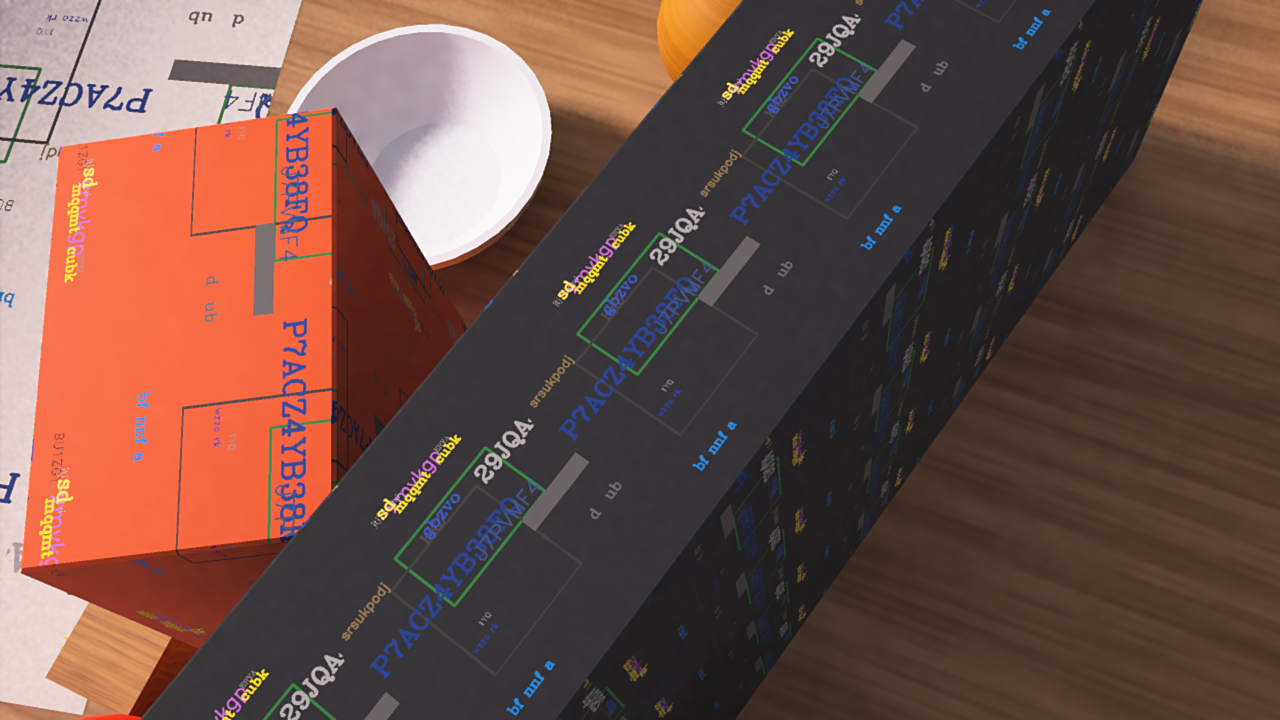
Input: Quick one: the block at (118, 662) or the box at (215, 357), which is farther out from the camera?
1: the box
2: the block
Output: 2
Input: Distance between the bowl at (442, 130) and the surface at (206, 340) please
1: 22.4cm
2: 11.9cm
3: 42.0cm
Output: 1
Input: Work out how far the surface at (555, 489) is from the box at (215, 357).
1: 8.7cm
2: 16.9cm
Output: 1
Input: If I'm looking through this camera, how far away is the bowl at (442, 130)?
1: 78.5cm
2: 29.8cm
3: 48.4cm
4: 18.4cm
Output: 3
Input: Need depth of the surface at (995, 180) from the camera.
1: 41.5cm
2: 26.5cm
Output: 2
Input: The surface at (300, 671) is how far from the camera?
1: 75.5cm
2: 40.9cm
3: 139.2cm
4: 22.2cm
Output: 4
